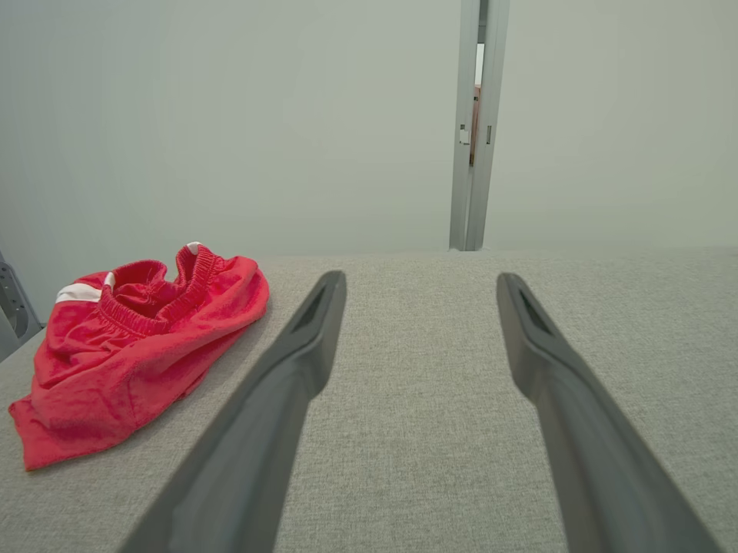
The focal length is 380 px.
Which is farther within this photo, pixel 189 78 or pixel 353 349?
pixel 189 78

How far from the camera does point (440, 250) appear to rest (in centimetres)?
83.1

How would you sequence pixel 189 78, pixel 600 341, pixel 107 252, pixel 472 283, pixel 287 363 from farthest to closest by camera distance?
pixel 107 252
pixel 189 78
pixel 472 283
pixel 600 341
pixel 287 363

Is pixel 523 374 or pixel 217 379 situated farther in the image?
pixel 217 379

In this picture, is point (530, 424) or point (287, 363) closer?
point (287, 363)

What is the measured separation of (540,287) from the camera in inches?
15.75

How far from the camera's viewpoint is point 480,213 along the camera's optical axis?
79.0 centimetres

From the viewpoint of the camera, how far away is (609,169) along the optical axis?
0.73 meters

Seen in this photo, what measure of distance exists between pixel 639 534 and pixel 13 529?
31.5cm

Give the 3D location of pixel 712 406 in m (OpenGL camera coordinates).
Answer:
(0.252, -0.097, -0.247)

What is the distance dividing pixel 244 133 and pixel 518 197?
1.871 ft

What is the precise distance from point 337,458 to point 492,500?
9.7 centimetres

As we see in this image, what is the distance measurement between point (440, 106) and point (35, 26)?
28.72 inches

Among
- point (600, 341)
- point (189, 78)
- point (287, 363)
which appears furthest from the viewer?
point (189, 78)

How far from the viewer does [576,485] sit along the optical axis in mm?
60

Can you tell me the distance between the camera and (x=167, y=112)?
720 millimetres

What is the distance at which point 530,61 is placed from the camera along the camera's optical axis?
647mm

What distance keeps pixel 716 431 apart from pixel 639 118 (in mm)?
687

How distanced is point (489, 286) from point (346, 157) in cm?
45.7

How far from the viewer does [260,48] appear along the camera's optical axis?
66.1cm

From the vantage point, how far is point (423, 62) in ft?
2.16

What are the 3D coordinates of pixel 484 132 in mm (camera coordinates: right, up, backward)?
(229, 286, -710)

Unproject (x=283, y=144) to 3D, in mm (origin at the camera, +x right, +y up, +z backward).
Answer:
(-166, 259, -741)
